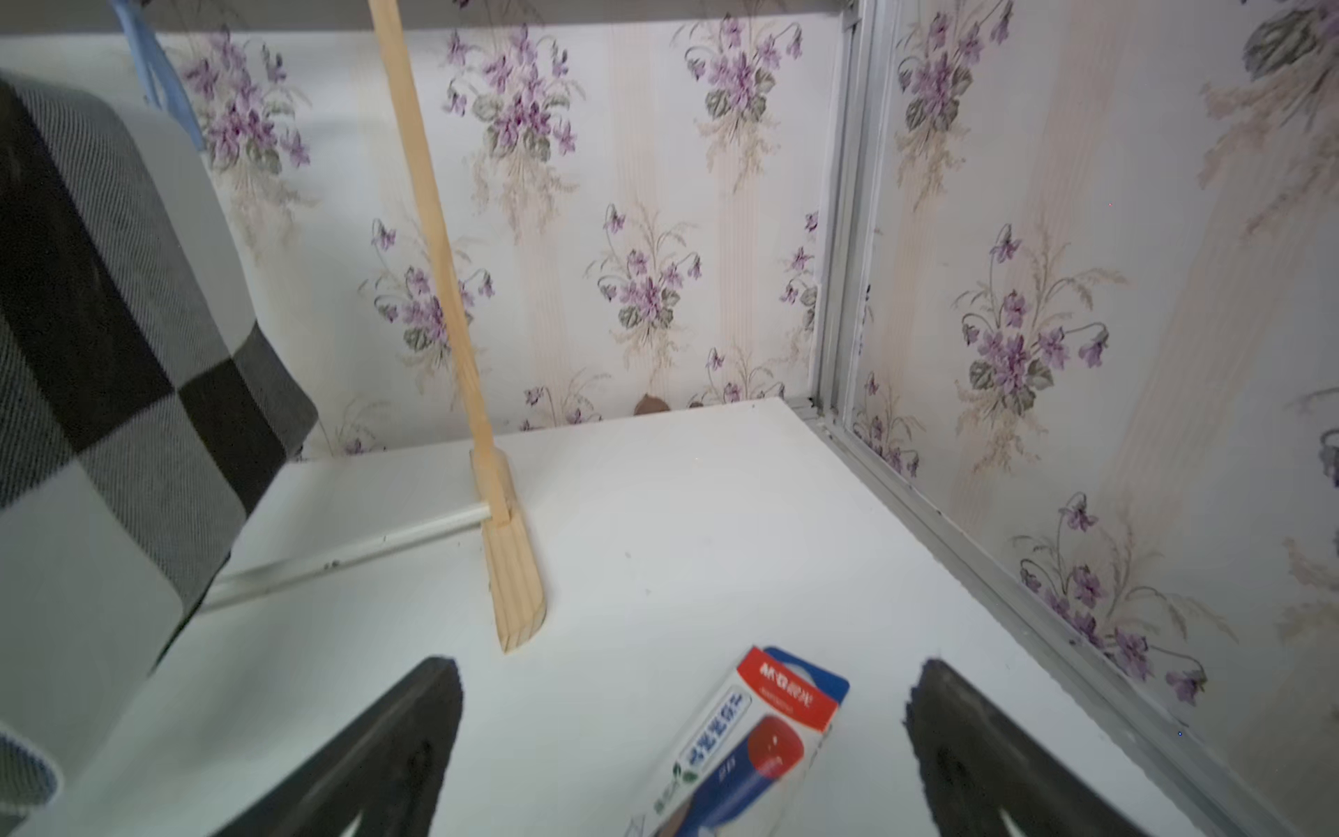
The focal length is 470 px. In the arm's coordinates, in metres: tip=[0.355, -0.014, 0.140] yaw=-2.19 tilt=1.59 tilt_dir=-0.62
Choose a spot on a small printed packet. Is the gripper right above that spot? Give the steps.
Small printed packet: pixel (752, 738)
Where the gripper would land: below the picture
Gap right in the picture ≈ 0.028 m
Gap up in the picture ≈ 0.066 m
Picture right, in the arm's axes = (cos(yaw), sin(yaw)) = (cos(-2.19), sin(-2.19)) = (-0.580, -0.814)
Picture up, in the arm's axes = (-sin(yaw), cos(yaw)) = (0.814, -0.580)
Move = gap right × picture right + gap up × picture up = 0.028 × (-0.580, -0.814) + 0.066 × (0.814, -0.580) = (0.037, -0.061) m
Target = tip + move = (0.355, -0.014) + (0.037, -0.061) = (0.392, -0.075) m
Distance to move = √(0.037² + (-0.061)²) = 0.071 m
Lined up (within 0.02 m)? 0.071 ≥ 0.02, so no
